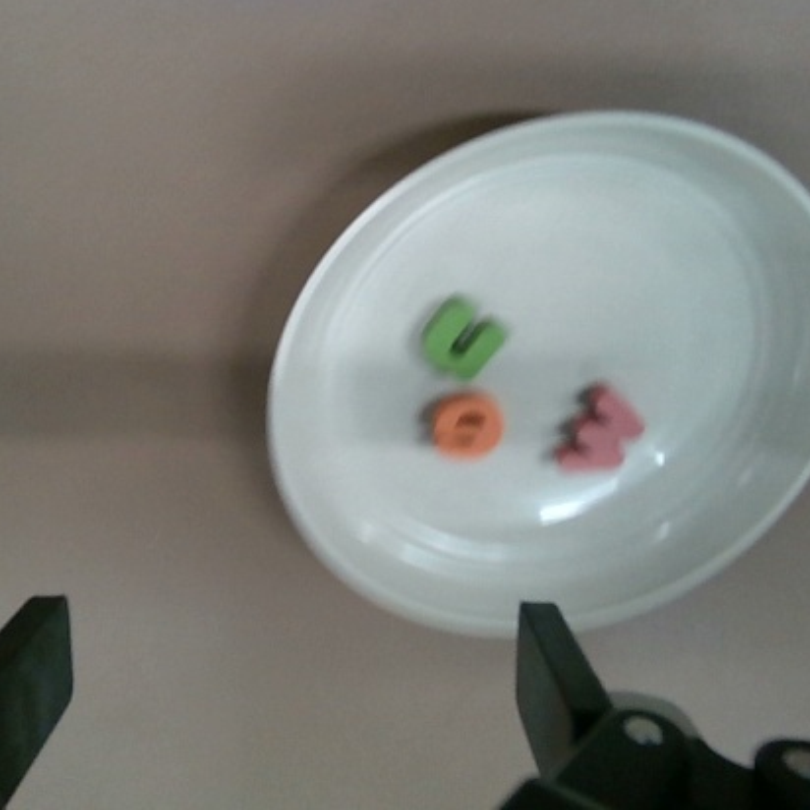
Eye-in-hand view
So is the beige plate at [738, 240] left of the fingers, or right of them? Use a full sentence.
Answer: To center on the beige plate at [738, 240], the arm must translate right.
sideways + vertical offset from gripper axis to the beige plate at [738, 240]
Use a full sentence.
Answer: In gripper coordinates, pointing the fingers straight at the beige plate at [738, 240] calls for a shift of 137 mm to the right and 82 mm up.
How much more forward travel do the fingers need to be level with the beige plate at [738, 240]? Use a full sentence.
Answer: Along where the gripper points, the separation between its tips and the beige plate at [738, 240] is 90 mm.
